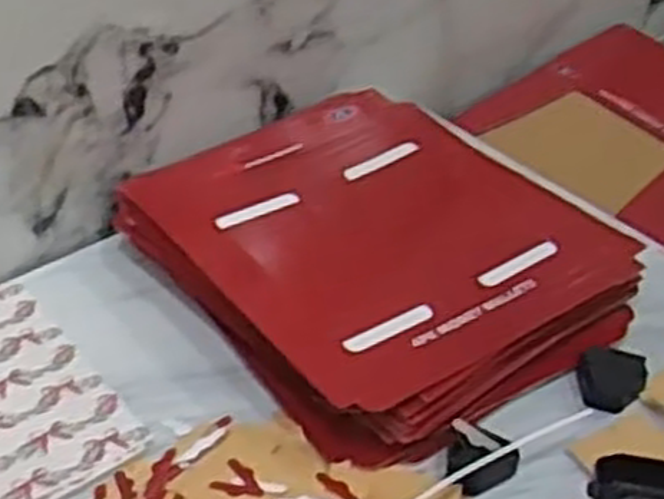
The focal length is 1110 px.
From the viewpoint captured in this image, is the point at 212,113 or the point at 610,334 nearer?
the point at 610,334

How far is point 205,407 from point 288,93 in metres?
0.267

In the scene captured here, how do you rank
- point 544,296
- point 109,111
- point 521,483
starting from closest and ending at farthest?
point 521,483 → point 544,296 → point 109,111

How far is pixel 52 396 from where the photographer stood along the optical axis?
621 mm

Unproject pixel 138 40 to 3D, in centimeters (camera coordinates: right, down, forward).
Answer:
(-12.0, -13.0, 69.7)

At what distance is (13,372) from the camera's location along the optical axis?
2.088 feet

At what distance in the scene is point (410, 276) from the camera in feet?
2.143

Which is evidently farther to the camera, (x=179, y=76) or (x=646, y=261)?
(x=179, y=76)

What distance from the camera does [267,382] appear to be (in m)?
0.624

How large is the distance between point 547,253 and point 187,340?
0.222 metres

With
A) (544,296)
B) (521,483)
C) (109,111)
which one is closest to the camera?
(521,483)

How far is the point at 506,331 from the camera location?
62.8 centimetres

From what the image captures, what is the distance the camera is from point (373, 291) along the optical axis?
639mm

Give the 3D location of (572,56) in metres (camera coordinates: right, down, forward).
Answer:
(0.223, -0.178, 1.018)

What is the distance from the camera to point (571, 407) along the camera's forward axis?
60.8 centimetres

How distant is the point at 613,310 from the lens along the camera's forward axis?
667 mm

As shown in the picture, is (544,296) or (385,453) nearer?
(385,453)

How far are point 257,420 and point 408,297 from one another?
11.1cm

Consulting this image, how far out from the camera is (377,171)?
2.367ft

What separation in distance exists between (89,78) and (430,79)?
0.311 metres

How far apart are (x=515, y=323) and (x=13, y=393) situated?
28.5 cm

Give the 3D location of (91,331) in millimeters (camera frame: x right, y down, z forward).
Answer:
(-144, 49, 666)

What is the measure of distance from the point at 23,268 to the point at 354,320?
23.8cm
